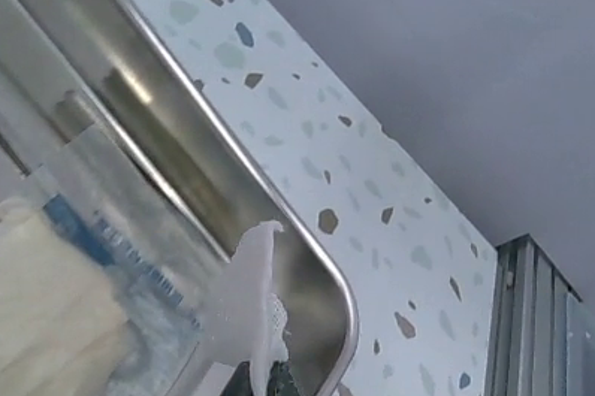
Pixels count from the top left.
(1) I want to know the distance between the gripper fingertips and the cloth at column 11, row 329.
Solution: Approximately 8.5 centimetres.
